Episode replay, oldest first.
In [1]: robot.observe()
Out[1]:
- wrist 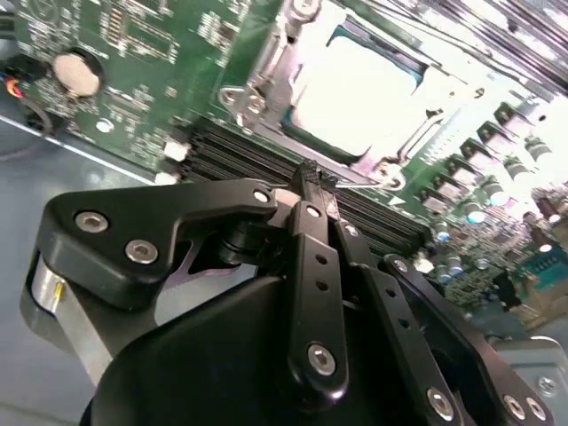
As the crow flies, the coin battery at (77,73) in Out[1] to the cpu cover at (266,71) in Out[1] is 0.087 m.
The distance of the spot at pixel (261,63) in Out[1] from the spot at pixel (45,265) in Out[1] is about 0.112 m.
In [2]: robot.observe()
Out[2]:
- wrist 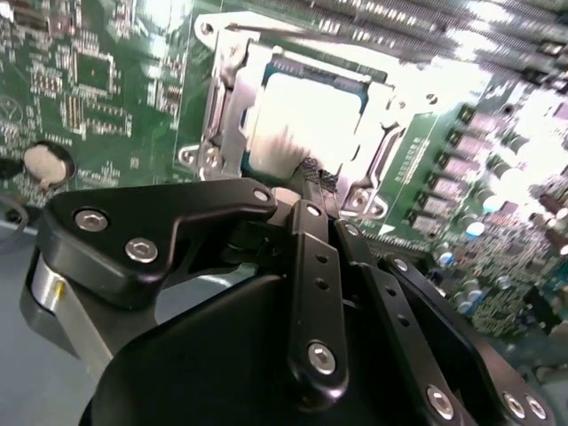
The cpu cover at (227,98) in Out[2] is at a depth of 0.145 m.
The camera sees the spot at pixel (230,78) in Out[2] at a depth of 0.141 m.
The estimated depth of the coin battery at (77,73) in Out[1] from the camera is 0.158 m.
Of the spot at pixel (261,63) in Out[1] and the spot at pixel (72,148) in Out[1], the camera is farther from the spot at pixel (72,148) in Out[1].
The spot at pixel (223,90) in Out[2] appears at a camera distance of 0.143 m.
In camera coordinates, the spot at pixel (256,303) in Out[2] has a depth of 0.078 m.
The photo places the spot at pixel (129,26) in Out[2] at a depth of 0.138 m.
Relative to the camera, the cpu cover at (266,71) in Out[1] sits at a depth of 0.148 m.
